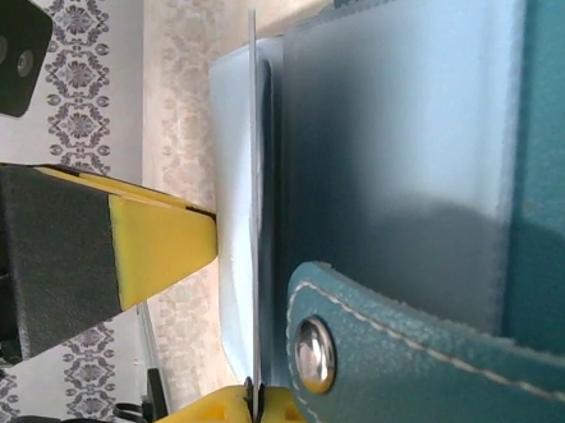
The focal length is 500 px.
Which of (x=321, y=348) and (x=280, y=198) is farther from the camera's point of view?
(x=280, y=198)

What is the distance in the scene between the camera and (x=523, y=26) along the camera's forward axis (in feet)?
0.166

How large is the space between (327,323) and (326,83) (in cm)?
4.4

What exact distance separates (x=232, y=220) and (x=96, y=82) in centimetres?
51.0

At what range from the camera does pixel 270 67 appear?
0.108 metres

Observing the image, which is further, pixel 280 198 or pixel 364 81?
pixel 280 198

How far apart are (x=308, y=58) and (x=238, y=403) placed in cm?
6.2

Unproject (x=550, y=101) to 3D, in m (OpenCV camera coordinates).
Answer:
(0.025, -0.010, 0.049)

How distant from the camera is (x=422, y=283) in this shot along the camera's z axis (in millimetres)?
65

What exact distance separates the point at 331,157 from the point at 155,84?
38.4cm

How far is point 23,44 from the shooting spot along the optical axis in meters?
0.179

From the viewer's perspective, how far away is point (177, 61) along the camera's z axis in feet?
1.062

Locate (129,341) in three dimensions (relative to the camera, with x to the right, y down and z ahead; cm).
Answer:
(-21.9, 18.7, 70.5)

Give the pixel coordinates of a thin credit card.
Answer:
(256,234)

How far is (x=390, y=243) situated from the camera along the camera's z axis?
71 millimetres

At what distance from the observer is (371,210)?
0.247 ft

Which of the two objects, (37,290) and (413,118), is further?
(37,290)

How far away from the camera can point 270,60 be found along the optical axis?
0.108 m
